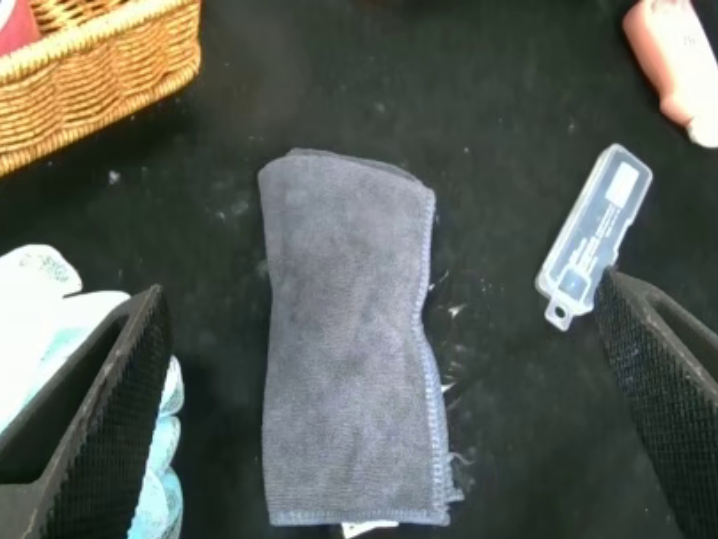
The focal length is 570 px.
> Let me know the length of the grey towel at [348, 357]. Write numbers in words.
seventeen centimetres
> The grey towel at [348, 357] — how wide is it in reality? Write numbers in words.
eight centimetres
